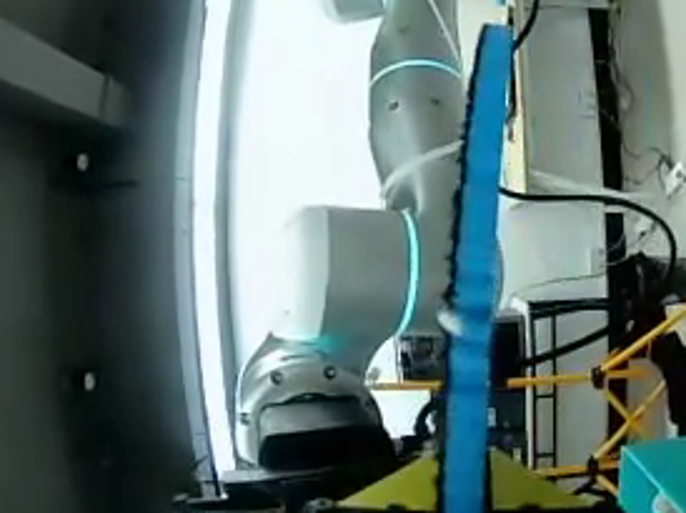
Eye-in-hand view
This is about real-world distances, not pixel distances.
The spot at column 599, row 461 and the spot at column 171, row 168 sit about 291 cm from each other.
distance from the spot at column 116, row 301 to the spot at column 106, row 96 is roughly 126 cm
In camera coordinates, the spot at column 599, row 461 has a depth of 225 cm.
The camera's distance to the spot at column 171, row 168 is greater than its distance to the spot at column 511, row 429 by 53 cm.
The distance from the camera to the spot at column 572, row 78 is 298 cm.
